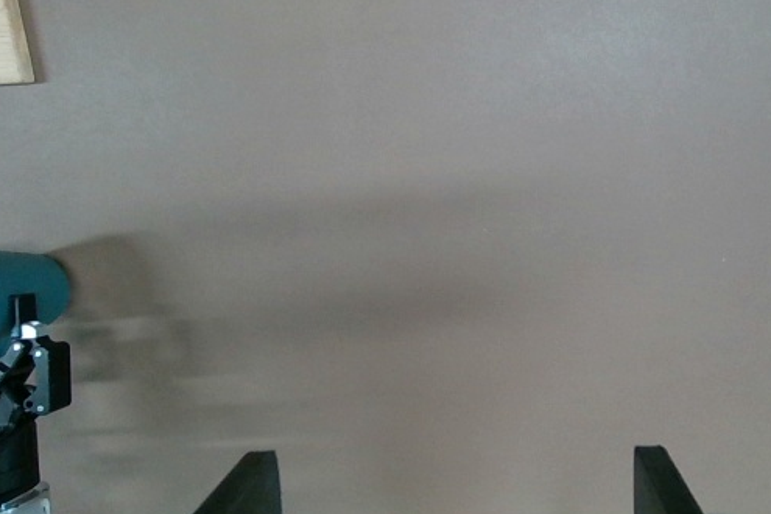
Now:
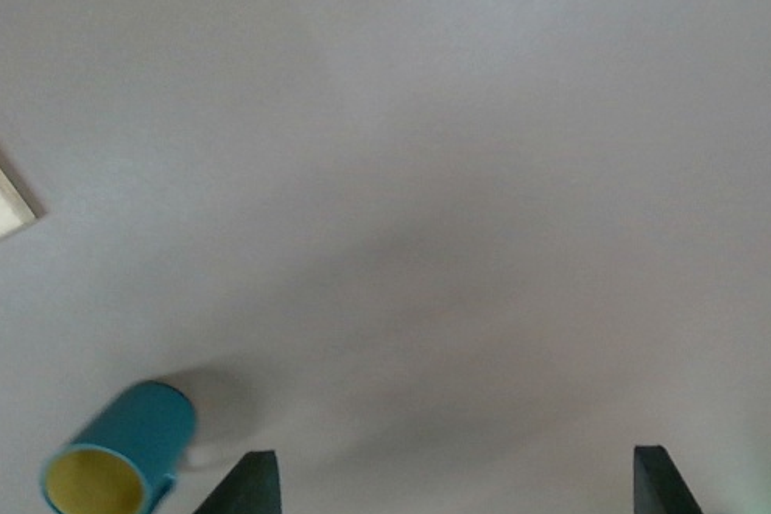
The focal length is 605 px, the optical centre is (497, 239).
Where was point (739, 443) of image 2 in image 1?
[541, 507]
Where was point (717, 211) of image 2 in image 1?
[588, 300]
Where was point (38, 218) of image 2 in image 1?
[36, 82]
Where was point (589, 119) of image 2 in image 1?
[512, 185]
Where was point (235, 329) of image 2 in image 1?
[158, 239]
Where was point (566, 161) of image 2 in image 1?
[481, 211]
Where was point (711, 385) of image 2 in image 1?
[534, 446]
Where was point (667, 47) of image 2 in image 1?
[592, 154]
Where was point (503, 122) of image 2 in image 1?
[443, 160]
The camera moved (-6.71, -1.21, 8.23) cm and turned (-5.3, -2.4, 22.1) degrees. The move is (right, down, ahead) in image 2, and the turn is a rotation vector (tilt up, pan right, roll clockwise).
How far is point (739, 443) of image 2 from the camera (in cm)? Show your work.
In image 1: (541, 507)
Lens distortion: small
Corrected for the turn = (541, 507) rotated by (5.3, 2.4, -22.1) degrees = (649, 406)
Disparity in x = 649 - 739 = -90 px
Pixels from centre = 649 - 497 = 152 px
Depth = (focal length · move right - pixels from centre · move ahead) / disparity = (605 · (-6.71) - 152 · 8.23) / (-90) = (-4059.55 - 1250.96) / (-90) = -5310.51 / (-90) = 59.0 cm
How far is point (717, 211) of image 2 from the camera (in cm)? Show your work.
In image 1: (588, 300)
Lens distortion: small
Corrected for the turn = (588, 300) rotated by (5.3, 2.4, -22.1) degrees = (619, 202)
Disparity in x = 619 - 717 = -98 px
Pixels from centre = 619 - 497 = 122 px
Depth = (focal length · move right - pixels from centre · move ahead) / disparity = (605 · (-6.71) - 122 · 8.23) / (-98) = (-4059.55 - 1004.06) / (-98) = -5063.61 / (-98) = 51.7 cm
